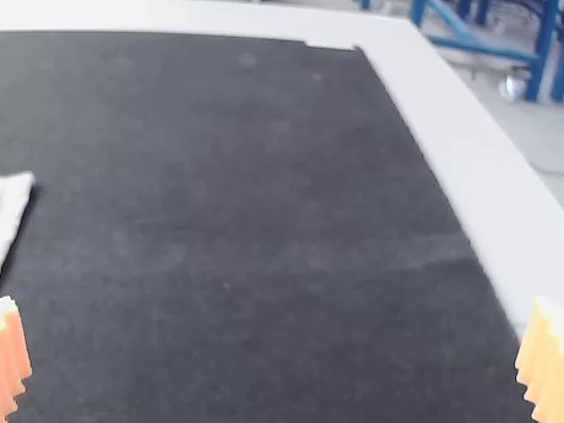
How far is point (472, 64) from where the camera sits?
11.497ft

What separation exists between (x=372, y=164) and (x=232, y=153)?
123mm

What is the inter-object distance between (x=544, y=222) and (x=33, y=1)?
0.850 meters

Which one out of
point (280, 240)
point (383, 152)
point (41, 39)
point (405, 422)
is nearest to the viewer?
point (405, 422)

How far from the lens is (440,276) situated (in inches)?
18.09

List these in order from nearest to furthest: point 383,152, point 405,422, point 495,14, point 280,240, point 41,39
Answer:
point 405,422, point 280,240, point 383,152, point 41,39, point 495,14

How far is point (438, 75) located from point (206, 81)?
1.079 feet

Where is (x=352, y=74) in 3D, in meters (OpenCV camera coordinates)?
(0.085, -0.166, 0.800)

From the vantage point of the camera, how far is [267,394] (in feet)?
1.147

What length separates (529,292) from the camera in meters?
0.468

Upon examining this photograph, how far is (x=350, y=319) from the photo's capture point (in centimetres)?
41.0

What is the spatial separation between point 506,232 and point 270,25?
558 mm

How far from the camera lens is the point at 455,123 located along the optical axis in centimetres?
73.1

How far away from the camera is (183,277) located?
16.82 inches

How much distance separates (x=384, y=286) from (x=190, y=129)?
0.260 m

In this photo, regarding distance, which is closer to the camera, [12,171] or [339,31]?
[12,171]

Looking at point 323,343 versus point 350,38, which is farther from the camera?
point 350,38

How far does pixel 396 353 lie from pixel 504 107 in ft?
9.582

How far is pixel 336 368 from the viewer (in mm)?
372

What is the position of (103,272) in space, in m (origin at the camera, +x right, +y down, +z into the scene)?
(-0.114, 0.039, 0.421)

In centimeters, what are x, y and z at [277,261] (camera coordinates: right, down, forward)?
(-0.3, 3.4, 45.3)

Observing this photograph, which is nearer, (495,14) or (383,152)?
(383,152)

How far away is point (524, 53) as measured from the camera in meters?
3.231
